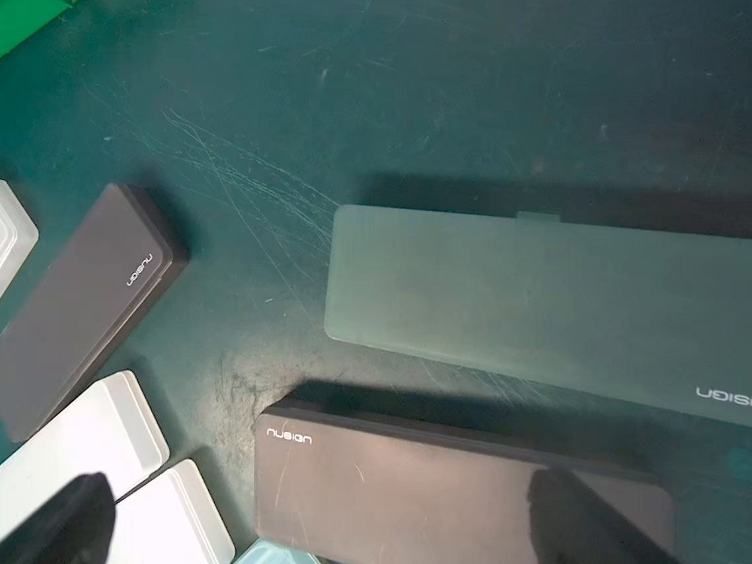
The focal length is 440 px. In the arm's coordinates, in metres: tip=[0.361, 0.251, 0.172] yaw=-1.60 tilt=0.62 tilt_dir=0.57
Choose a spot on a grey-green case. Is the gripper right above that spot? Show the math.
Grey-green case: pixel (675, 321)
Spot straight below the gripper: (423, 369)
Offset right in the image ≈ 0.105 m
Offset up in the image ≈ 0.031 m
Image right, in the arm's axes = (cos(yaw), sin(yaw)) = (cos(-1.60), sin(-1.60)) = (-0.029, -1.000)
Image up, in the arm's axes = (-sin(yaw), cos(yaw)) = (1.000, -0.029)
Move = offset right × image right + offset up × image up = 0.105 × (-0.029, -1.000) + 0.031 × (1.000, -0.029) = (0.028, -0.106) m
Goal = tip + move = (0.361, 0.251) + (0.028, -0.106) = (0.389, 0.145) m
Length of the move = √(0.028² + (-0.106)²) = 0.110 m
Lined up (within 0.02 m)? 0.110 ≥ 0.02, so no
